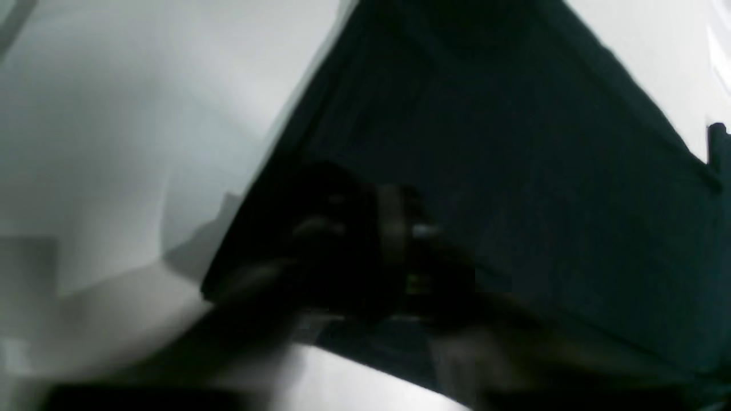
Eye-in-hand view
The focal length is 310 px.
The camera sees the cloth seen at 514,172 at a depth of 9 in.
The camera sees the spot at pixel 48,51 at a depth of 5 in.
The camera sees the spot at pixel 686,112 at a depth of 13 in.
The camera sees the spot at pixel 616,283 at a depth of 11 in.
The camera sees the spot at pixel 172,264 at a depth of 6 in.
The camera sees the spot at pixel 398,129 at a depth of 8 in.
